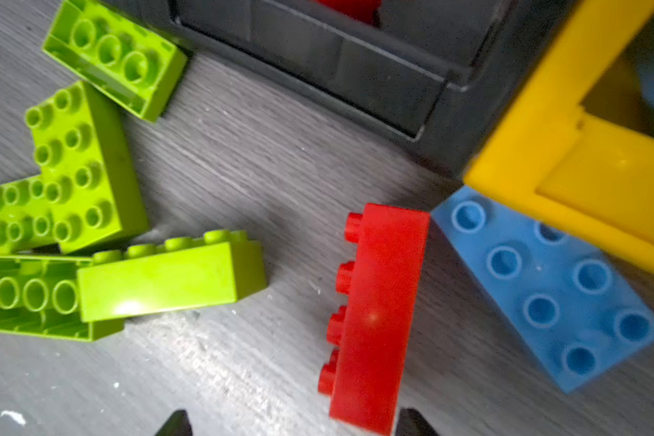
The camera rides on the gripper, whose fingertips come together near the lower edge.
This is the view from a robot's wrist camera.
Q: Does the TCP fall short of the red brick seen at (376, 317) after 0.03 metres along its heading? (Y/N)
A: N
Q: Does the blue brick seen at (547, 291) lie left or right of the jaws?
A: right
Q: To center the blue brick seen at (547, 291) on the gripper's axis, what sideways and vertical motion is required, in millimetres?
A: right by 76 millimetres, then up by 25 millimetres
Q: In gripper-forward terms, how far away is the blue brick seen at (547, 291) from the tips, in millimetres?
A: about 22 millimetres
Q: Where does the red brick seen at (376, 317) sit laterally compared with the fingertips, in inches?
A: right by 1.0 inches
